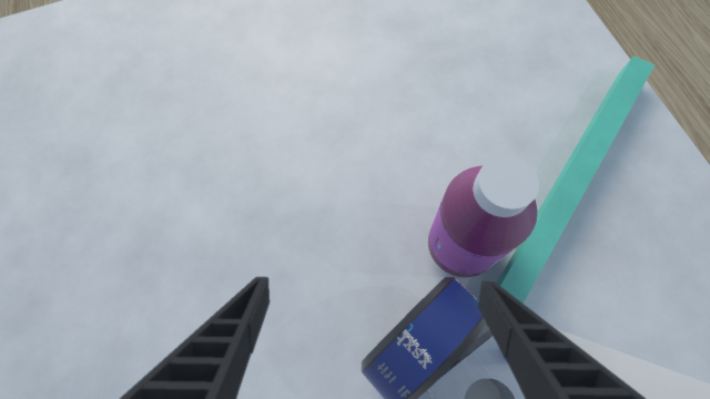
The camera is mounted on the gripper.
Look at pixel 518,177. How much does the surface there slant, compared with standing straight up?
90 deg.
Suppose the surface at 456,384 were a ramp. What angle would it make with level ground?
0 deg.
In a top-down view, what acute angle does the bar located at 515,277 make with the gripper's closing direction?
55 deg.
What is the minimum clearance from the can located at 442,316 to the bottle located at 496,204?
1.2 cm.
